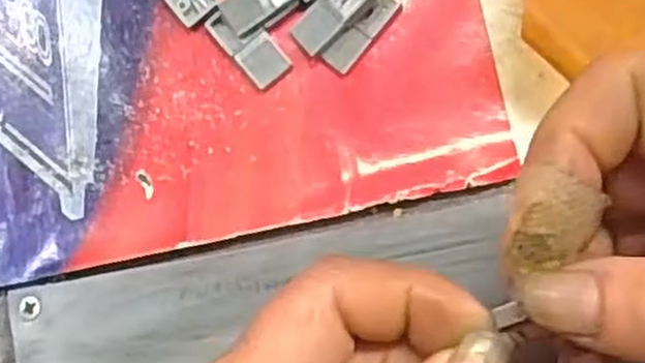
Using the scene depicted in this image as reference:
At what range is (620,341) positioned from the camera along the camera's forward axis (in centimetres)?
16.5

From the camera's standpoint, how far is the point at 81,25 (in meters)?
0.26

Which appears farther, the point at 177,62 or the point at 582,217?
the point at 177,62

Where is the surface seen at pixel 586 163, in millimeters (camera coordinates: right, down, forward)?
(53, -4, 168)

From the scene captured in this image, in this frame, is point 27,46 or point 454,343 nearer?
point 454,343

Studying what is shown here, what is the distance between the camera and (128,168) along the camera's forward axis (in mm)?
256

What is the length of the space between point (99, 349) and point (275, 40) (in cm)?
10.8

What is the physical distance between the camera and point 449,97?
0.25m

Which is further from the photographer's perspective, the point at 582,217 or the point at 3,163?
the point at 3,163

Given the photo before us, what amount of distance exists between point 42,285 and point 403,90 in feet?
0.42

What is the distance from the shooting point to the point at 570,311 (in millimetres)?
171

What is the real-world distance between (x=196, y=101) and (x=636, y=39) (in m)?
0.13

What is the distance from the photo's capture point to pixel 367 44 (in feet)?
0.82

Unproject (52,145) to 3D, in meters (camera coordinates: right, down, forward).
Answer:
(-0.087, -0.012, 0.259)

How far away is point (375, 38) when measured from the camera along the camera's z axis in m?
0.25

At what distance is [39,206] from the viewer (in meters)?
0.26

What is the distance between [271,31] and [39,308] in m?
0.11

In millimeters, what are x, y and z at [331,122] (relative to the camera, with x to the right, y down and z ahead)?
(3, -18, 252)

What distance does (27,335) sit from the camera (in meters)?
0.25

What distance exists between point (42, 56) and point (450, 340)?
0.539 feet

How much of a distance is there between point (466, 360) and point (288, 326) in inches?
1.51
